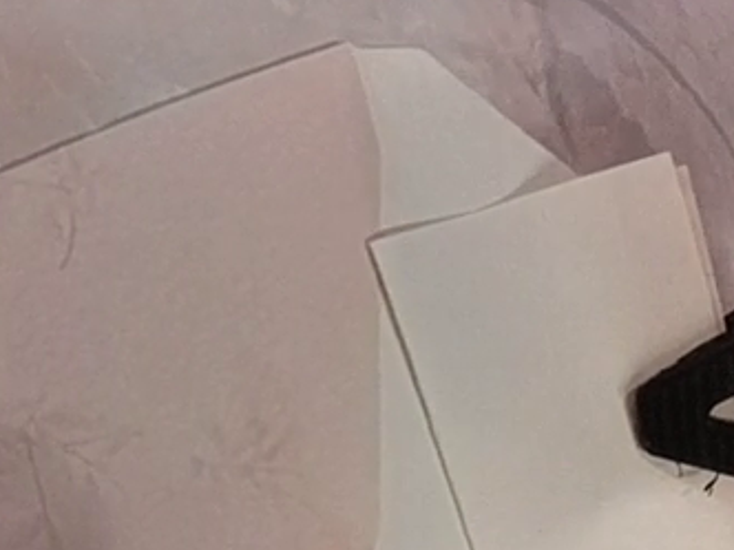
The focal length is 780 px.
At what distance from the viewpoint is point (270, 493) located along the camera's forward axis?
0.337ft

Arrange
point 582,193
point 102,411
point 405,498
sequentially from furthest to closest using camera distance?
point 582,193
point 405,498
point 102,411

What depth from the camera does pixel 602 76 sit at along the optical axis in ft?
0.690

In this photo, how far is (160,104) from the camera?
0.355ft

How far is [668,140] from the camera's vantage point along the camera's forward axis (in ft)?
0.765

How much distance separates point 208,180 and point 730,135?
24.2 cm

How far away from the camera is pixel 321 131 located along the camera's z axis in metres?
0.128

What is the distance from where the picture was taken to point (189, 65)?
11.4cm

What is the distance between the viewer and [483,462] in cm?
13.2

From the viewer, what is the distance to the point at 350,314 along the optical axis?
12.1 cm

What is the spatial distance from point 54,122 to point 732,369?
12.8 centimetres

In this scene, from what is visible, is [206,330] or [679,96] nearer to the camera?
[206,330]

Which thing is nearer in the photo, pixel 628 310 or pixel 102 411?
pixel 102 411

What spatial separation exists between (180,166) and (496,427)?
0.233 feet

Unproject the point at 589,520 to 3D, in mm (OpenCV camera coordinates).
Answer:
(45, 48, 147)

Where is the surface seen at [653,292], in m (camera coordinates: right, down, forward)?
(0.064, 0.003, 0.166)

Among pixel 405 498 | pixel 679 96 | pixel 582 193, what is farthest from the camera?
pixel 679 96

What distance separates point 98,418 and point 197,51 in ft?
0.192

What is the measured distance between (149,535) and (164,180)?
0.157ft

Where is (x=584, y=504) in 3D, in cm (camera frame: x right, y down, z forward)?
(4.4, 4.5, 14.8)

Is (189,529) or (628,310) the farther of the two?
(628,310)

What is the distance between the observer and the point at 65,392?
0.286ft
